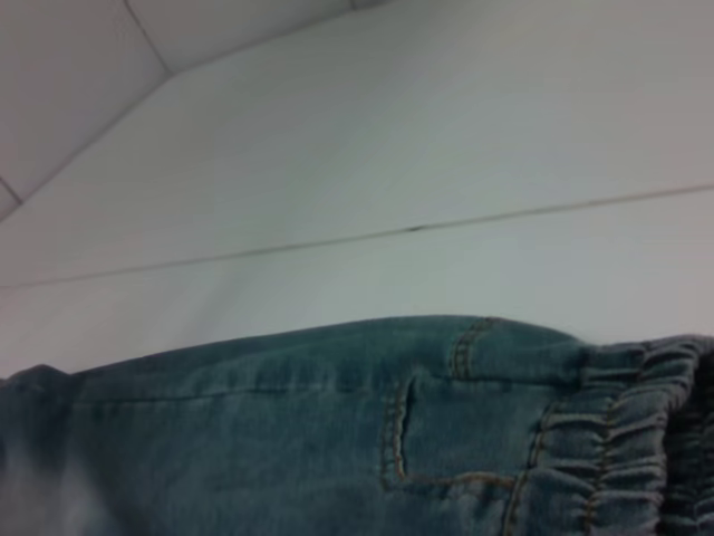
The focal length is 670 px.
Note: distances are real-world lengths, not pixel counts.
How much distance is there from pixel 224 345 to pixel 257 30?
803 millimetres

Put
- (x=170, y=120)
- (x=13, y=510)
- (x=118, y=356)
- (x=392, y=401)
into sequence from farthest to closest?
(x=170, y=120) > (x=118, y=356) > (x=13, y=510) > (x=392, y=401)

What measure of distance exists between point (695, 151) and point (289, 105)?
0.513 meters

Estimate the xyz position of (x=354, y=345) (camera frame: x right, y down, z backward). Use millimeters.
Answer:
(-5, 39, -344)

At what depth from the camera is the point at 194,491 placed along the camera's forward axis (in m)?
0.325

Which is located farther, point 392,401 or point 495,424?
point 392,401

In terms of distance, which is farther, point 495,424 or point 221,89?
point 221,89

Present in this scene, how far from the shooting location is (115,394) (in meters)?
0.429

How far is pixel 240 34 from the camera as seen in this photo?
1.110 meters

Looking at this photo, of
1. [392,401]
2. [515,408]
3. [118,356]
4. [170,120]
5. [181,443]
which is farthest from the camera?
[170,120]

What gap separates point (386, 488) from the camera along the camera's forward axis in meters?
0.263

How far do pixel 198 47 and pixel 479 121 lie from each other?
0.752 m

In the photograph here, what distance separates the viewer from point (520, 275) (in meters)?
0.378

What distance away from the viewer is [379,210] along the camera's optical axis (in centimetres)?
50.8

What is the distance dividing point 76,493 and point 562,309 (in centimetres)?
28.7

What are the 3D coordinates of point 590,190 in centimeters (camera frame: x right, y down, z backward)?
(13.8, -4.8, -41.3)

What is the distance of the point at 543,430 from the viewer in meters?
0.225

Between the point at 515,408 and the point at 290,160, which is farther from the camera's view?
the point at 290,160

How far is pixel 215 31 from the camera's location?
112.2 cm

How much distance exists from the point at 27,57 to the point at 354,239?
2.454 feet

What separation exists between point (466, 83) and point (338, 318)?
1.026 feet

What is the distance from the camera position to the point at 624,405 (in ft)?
0.690

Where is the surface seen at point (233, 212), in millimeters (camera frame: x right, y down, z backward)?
(-120, -53, -623)
